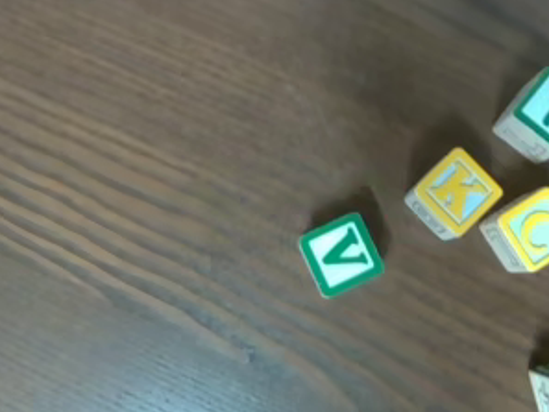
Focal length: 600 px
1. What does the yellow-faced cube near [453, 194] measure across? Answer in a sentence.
For the yellow-faced cube near [453, 194], the width is 3.5 centimetres.
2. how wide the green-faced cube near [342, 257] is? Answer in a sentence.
The green-faced cube near [342, 257] is approximately 3.1 centimetres in width.
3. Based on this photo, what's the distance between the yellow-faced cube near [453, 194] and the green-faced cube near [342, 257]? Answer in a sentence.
From the yellow-faced cube near [453, 194] to the green-faced cube near [342, 257] it is 5.8 centimetres.
